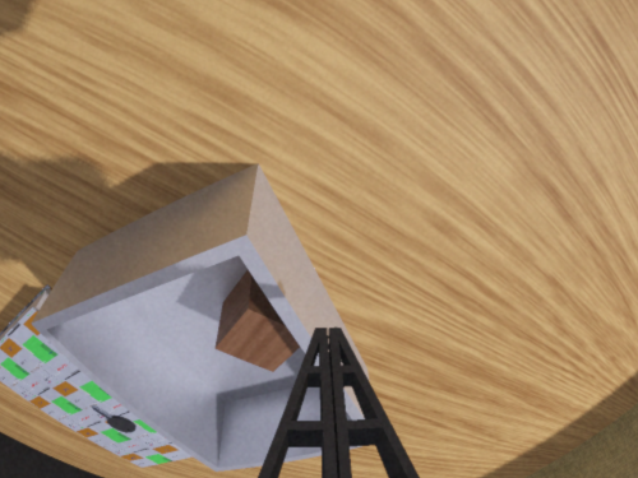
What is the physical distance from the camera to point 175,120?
0.17m

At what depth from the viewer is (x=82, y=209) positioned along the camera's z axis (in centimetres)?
19.2

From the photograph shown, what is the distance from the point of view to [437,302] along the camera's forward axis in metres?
0.25

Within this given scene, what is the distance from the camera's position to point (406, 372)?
0.30 meters

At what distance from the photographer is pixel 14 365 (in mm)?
236

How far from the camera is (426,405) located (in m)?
0.33

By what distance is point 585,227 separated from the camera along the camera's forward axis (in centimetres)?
22.6

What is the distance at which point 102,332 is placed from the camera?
197 mm

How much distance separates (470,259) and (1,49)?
30.1cm

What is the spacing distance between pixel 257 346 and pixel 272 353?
0.035ft

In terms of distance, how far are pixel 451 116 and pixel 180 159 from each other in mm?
139

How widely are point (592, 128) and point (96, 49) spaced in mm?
275

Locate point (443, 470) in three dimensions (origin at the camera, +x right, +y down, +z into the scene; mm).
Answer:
(179, 323, 449)

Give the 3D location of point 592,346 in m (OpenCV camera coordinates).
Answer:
(0.281, 0.107, 0.312)
